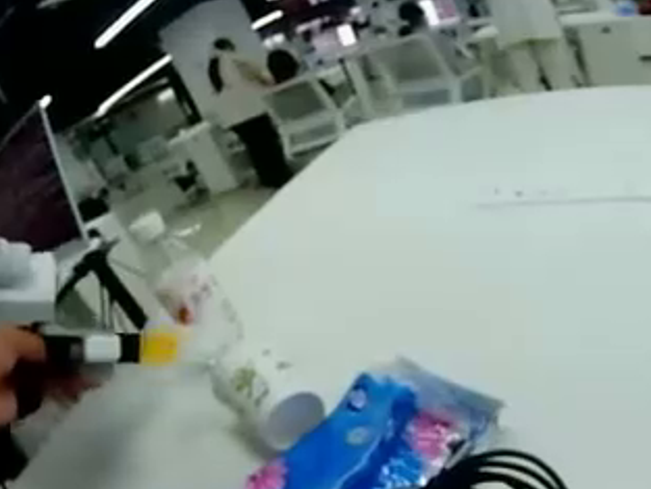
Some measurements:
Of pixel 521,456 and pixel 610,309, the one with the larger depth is pixel 610,309.
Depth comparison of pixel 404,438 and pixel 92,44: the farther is pixel 92,44.
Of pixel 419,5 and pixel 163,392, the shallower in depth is pixel 163,392.
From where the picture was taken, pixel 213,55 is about 304.5 cm away.
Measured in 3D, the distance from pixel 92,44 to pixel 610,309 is 527.9 cm.
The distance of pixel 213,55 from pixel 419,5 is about 157.5 cm.
